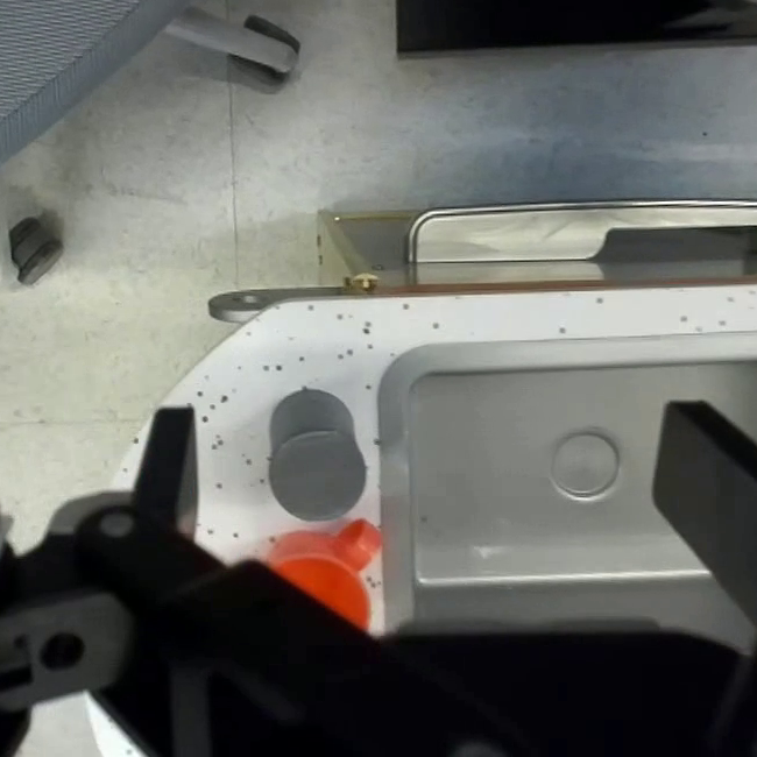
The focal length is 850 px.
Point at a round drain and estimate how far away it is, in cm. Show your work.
Pixel: (585, 461)
Edges: (585, 431), (585, 499)
Span in the image = 499 - 431 = 68 px
True span ≈ 4.1 cm
Distance from the camera = focal length * true span / span in the image = 850 * 4.1 / 68 = 51.2 cm
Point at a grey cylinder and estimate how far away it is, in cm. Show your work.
Pixel: (316, 473)
Edges: (273, 455), (361, 455)
Span in the image = 361 - 273 = 88 px
True span ≈ 3.8 cm
Distance from the camera = focal length * true span / span in the image = 850 * 3.8 / 88 = 36.7 cm
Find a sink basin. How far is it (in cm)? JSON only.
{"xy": [533, 543], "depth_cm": 50.5}
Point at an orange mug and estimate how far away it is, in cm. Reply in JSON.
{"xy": [320, 560], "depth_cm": 40.1}
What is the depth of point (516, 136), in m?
0.937
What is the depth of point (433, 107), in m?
0.933
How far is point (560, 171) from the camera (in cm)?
94.2
